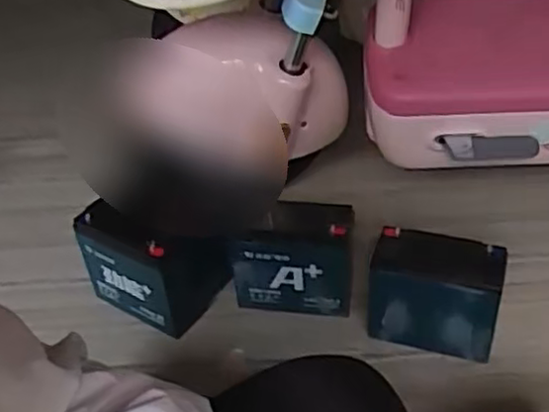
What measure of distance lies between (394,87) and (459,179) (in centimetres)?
39.4

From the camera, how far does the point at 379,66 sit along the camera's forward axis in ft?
3.422

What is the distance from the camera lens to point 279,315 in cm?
112.6

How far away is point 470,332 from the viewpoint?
0.974 meters

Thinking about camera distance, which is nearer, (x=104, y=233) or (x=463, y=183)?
(x=104, y=233)

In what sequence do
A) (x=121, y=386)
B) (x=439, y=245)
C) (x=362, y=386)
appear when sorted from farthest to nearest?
(x=439, y=245), (x=362, y=386), (x=121, y=386)

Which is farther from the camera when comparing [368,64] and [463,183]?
[463,183]

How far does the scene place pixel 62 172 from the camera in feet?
4.677

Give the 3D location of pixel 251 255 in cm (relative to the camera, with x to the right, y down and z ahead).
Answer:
(-3.4, 7.3, 105.1)

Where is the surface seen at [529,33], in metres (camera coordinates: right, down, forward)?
(0.392, -0.265, 1.055)

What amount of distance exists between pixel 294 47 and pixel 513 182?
1.737ft

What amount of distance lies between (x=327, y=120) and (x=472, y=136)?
0.783 feet

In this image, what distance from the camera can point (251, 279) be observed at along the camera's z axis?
3.591 ft

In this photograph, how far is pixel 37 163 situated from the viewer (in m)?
1.460

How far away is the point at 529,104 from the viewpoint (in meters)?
1.023

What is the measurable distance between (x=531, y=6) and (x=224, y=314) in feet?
2.313

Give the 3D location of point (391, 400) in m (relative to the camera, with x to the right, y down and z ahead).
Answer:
(0.077, 0.128, 0.458)

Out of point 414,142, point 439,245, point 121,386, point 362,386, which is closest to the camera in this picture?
point 121,386

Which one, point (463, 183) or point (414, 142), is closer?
point (414, 142)

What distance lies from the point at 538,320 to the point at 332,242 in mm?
365

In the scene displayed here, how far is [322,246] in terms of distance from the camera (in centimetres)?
100.6

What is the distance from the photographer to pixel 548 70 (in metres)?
1.032

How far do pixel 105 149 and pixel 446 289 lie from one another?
80.5cm
